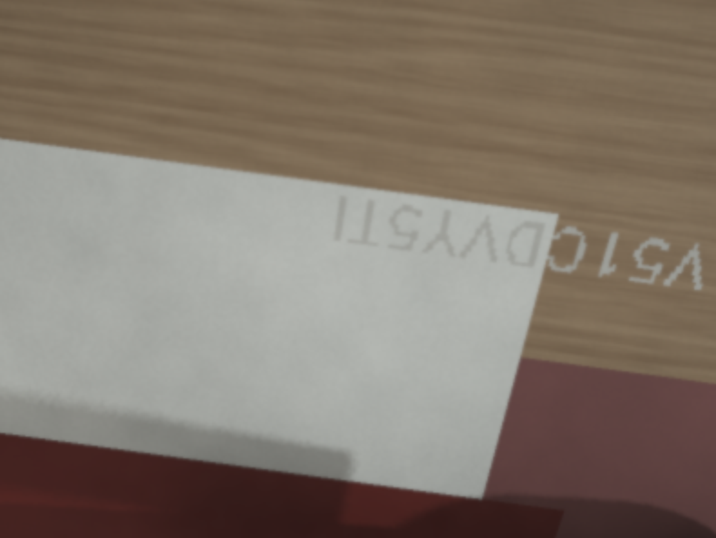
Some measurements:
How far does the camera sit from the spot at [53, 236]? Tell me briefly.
It's about 3.9 inches away.
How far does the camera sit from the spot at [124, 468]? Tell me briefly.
It's about 4.4 inches away.
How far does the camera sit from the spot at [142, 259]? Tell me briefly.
It's about 4.0 inches away.
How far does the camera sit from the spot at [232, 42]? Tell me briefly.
It's about 3.7 inches away.
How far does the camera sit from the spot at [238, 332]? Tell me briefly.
It's about 4.2 inches away.
